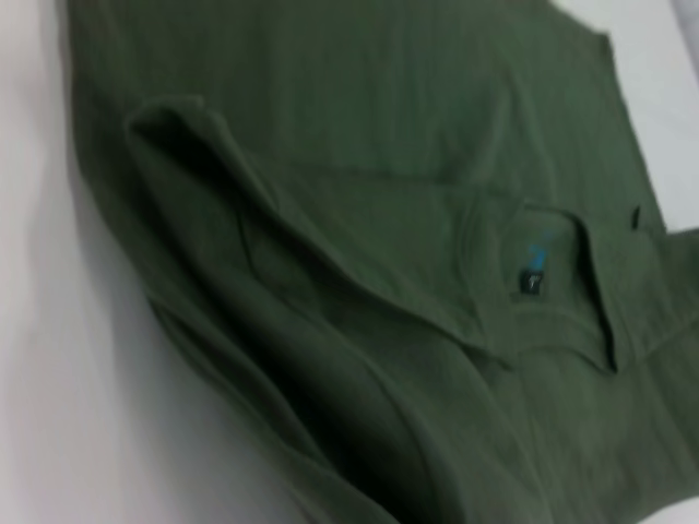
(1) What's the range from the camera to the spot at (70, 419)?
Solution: around 19.1 centimetres
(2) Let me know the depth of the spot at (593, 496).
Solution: around 36.8 centimetres
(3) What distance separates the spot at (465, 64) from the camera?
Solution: around 41.2 centimetres
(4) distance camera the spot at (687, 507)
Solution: around 43.4 centimetres
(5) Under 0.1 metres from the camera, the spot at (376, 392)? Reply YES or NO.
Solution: NO
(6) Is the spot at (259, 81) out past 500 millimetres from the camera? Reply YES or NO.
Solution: NO
